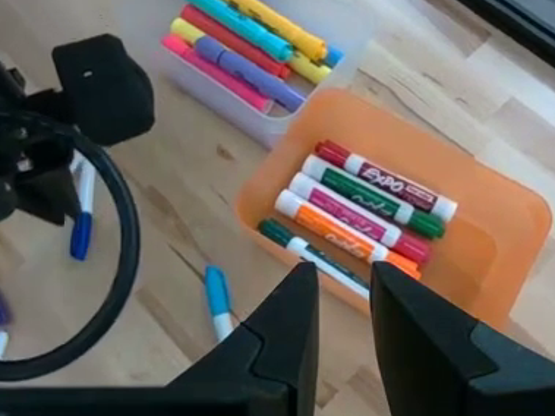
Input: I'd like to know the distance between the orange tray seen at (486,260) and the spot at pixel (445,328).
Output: 31.9 centimetres or so.
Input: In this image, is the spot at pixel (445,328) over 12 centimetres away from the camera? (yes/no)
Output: No.
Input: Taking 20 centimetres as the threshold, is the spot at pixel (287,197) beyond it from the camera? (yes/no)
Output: Yes.
